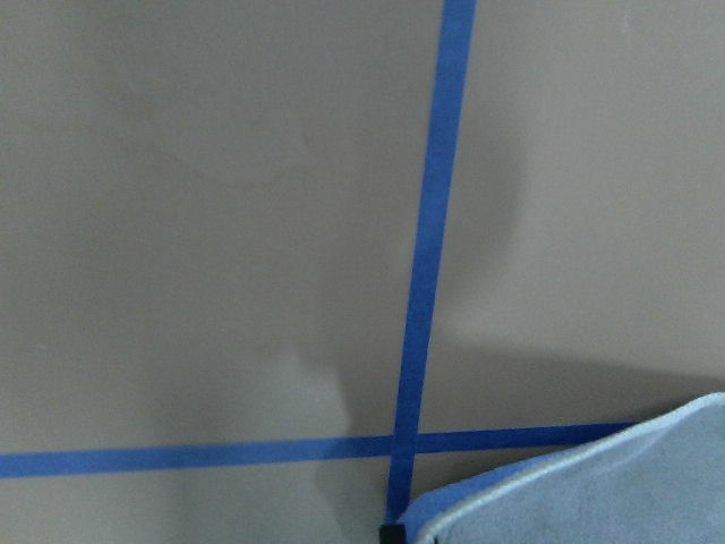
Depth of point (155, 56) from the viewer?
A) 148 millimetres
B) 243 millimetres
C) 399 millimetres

A

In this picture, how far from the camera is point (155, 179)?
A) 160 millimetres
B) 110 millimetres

A

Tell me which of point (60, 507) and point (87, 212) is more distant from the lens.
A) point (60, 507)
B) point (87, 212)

A

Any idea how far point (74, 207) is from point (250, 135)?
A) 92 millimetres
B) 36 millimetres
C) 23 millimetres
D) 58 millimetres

D

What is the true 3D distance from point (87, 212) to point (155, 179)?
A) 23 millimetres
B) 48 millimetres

A

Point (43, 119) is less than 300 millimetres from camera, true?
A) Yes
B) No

A

